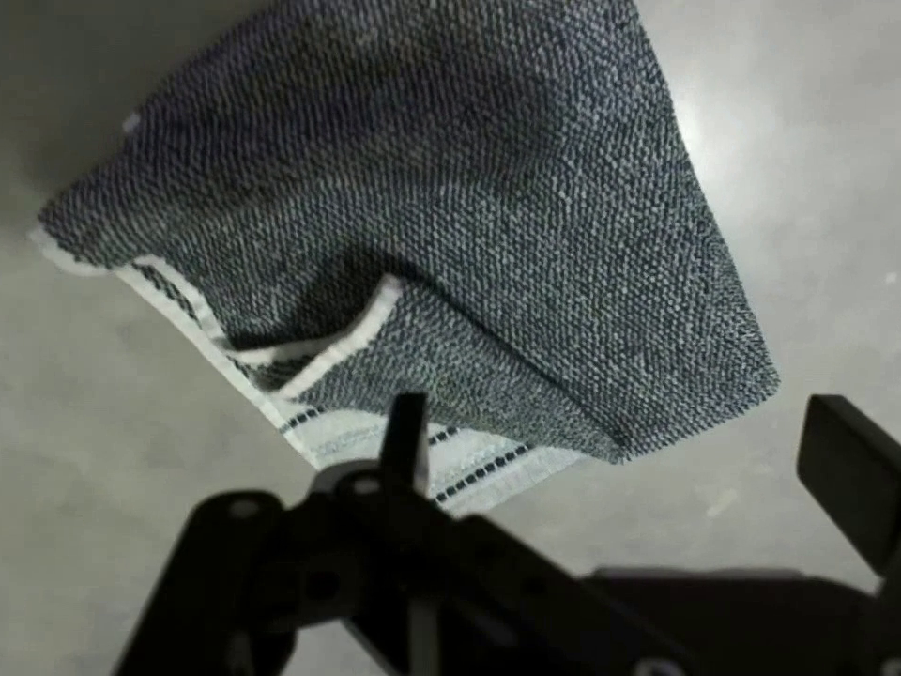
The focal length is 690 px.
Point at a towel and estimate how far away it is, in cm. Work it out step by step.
Location: (509, 206)
Opposite edges: (183, 333), (683, 143)
Size in pixels = √((683 - 183)² + (333 - 143)²) = 535 px
Actual size ≈ 23.4 cm
Distance = focal length × actual size / size in pixels = 690 × 23.4 / 535 = 30.2 cm
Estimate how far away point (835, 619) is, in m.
0.088
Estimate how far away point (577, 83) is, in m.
0.267
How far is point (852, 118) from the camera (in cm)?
29.9
